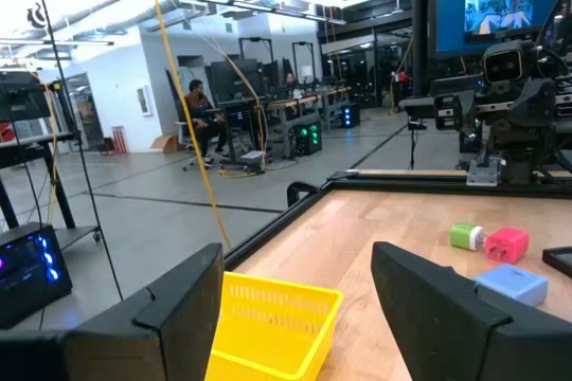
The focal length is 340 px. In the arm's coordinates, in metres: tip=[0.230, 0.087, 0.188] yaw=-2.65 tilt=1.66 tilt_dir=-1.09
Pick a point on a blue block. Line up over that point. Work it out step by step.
Blue block: pixel (507, 279)
Where the gripper would land: below the picture
Error right in the picture ≈ 0.226 m
Error up in the picture ≈ 0.223 m
Picture right, in the arm's axes = (cos(yaw), sin(yaw)) = (cos(-2.65), sin(-2.65)) = (-0.882, -0.472)
Picture up, in the arm's axes = (-sin(yaw), cos(yaw)) = (0.472, -0.882)
Move = error right · picture right + error up · picture up = 0.226 · (-0.882, -0.472) + 0.223 · (0.472, -0.882) = (-0.094, -0.303) m
Target = tip + move = (0.230, 0.087) + (-0.094, -0.303) = (0.136, -0.216) m
Distance to move = √((-0.094)² + (-0.303)²) = 0.317 m
Already lined up (within 0.02 m)? 0.317 ≥ 0.02, so no
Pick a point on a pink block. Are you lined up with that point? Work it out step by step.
Pink block: pixel (507, 241)
Where the gripper would land: below the picture
Error right in the picture ≈ 0.273 m
Error up in the picture ≈ 0.294 m
Picture right, in the arm's axes = (cos(yaw), sin(yaw)) = (cos(-2.65), sin(-2.65)) = (-0.882, -0.472)
Picture up, in the arm's axes = (-sin(yaw), cos(yaw)) = (0.472, -0.882)
Move = error right · picture right + error up · picture up = 0.273 · (-0.882, -0.472) + 0.294 · (0.472, -0.882) = (-0.102, -0.388) m
Target = tip + move = (0.230, 0.087) + (-0.102, -0.388) = (0.128, -0.301) m
Distance to move = √((-0.102)² + (-0.388)²) = 0.401 m
Lined up (within 0.02 m)? 0.401 ≥ 0.02, so no
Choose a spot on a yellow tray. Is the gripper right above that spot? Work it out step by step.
Yellow tray: pixel (274, 333)
Where the gripper would land: below the picture
Error right in the picture ≈ -0.024 m
Error up in the picture ≈ 0.217 m
Picture right, in the arm's axes = (cos(yaw), sin(yaw)) = (cos(-2.65), sin(-2.65)) = (-0.882, -0.472)
Picture up, in the arm's axes = (-sin(yaw), cos(yaw)) = (0.472, -0.882)
Move = error right · picture right + error up · picture up = -0.024 · (-0.882, -0.472) + 0.217 · (0.472, -0.882) = (0.124, -0.180) m
Target = tip + move = (0.230, 0.087) + (0.124, -0.180) = (0.354, -0.093) m
Distance to move = √(0.124² + (-0.180)²) = 0.219 m
Lined up (within 0.02 m)? 0.219 ≥ 0.02, so no
